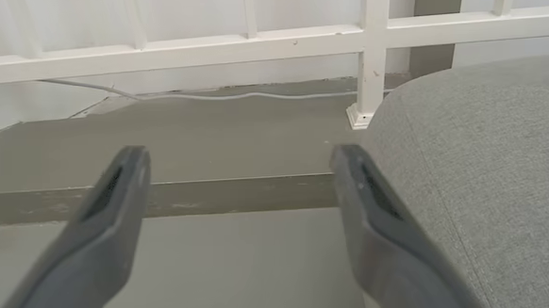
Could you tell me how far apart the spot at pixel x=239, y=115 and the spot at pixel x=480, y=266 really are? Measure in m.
0.679 m.
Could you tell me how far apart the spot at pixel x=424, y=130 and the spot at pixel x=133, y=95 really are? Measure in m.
0.775 m.
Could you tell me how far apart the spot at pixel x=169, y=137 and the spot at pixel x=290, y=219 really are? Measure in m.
0.287 m.
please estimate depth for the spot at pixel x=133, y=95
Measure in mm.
1029 mm.
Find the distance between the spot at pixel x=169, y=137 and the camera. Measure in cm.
87.8 cm.
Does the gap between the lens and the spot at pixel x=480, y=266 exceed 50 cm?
No.
